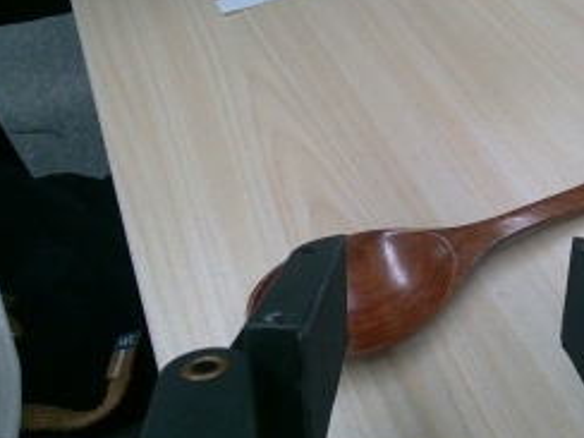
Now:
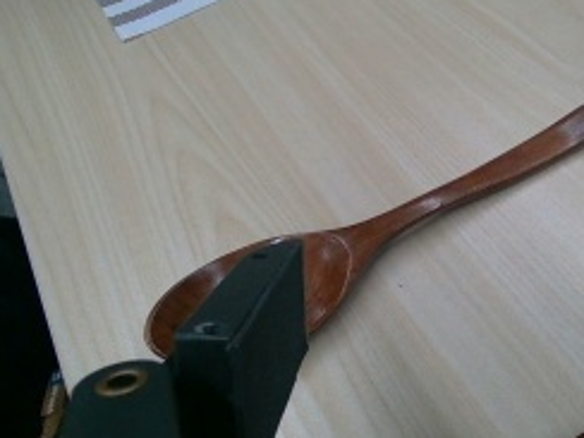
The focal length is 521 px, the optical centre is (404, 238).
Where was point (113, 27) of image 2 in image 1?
[214, 0]
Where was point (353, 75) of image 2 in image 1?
[455, 72]
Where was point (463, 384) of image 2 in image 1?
[564, 404]
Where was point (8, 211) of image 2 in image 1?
[58, 168]
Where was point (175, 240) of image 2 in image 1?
[270, 221]
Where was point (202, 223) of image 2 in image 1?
[297, 207]
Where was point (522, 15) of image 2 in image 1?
out of view
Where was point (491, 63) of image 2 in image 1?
out of view
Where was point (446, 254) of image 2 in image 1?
[549, 268]
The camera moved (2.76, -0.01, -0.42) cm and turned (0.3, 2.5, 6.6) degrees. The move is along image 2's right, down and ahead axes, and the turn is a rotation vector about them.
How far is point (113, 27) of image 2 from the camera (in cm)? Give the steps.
Match in image 1: (214, 0)
Lens distortion: small
With the camera's turn undone = (214, 0) rotated by (-0.3, -2.5, -6.6) degrees = (162, 24)
Parallax in x = 162 - 113 = 49 px
Pixels from centre = 162 - 404 = -242 px
Depth = (focal length × move right - pixels from centre × move ahead) / parallax = (521 × 2.76 - (-242) × (-0.42)) / 49 = (1437.96 - 101.64) / 49 = 1336.32 / 49 = 27.3 cm
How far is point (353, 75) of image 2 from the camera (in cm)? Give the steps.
Match in image 1: (455, 72)
Lens distortion: small
With the camera's turn undone = (455, 72) rotated by (-0.3, -2.5, -6.6) degrees = (413, 72)
Parallax in x = 413 - 353 = 60 px
Pixels from centre = 413 - 404 = 9 px
Depth = (focal length × move right - pixels from centre × move ahead) / parallax = (521 × 2.76 - 9 × (-0.42)) / 60 = (1437.96 - (-3.78)) / 60 = 1441.74 / 60 = 24.0 cm
